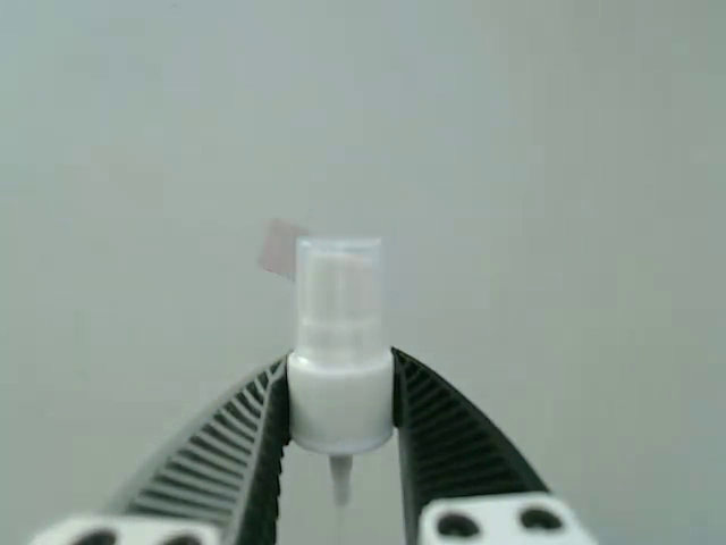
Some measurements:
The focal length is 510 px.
### Who's closer to the camera, point (558, 24) or point (134, 441)?
point (134, 441)

### Can you tell how far point (1, 115) is from the camera?
roughly 453 mm

### how far away is point (1, 115) from point (166, 80)
roughly 150 mm

### Camera distance of point (686, 328)?
roughly 721 mm

### Camera distance of point (166, 80)?
roughly 522 mm

### What distance is point (558, 340) from the camera at?
roughly 816 mm

